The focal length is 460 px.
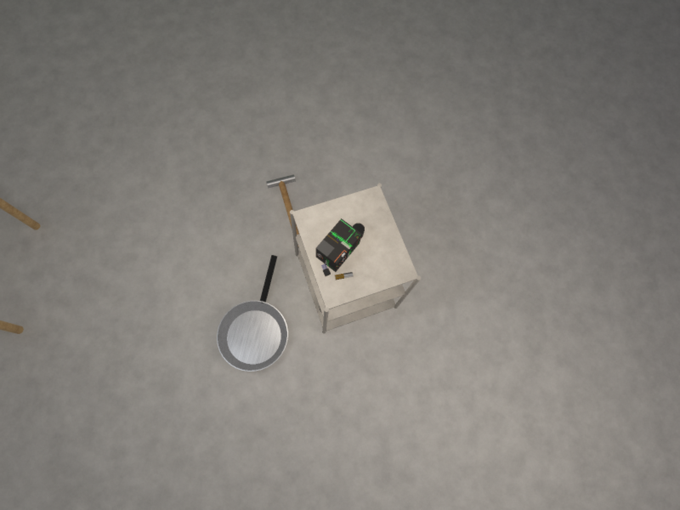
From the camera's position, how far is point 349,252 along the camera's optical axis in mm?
1270

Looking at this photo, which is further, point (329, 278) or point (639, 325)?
point (639, 325)

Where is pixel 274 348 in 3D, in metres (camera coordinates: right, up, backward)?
(-0.225, -0.322, -1.603)

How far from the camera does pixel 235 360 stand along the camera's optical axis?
1.57 metres

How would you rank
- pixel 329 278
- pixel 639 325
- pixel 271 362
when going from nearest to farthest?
pixel 329 278 < pixel 271 362 < pixel 639 325

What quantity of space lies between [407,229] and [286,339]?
61.4 centimetres

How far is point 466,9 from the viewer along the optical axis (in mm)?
2123

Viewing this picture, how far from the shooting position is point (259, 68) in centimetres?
196.7

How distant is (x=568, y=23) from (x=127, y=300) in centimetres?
223.0

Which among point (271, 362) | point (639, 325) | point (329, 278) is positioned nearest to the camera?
point (329, 278)

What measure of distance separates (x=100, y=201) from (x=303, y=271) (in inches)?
31.85

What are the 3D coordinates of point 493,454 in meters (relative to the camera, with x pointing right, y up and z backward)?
(0.508, -0.660, -1.534)

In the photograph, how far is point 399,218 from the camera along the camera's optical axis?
5.849ft

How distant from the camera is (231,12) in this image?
2.05 metres

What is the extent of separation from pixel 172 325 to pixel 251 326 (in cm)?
27.1

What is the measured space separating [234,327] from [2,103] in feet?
4.34

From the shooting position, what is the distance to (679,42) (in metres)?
2.12

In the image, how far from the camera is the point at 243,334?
5.288ft

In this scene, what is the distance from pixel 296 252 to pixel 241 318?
0.30 meters

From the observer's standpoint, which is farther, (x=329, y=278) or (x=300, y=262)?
(x=300, y=262)

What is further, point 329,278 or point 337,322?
point 337,322

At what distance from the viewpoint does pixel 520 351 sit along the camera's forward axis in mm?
1645

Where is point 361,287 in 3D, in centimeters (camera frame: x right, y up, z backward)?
(6.0, -9.0, -128.2)
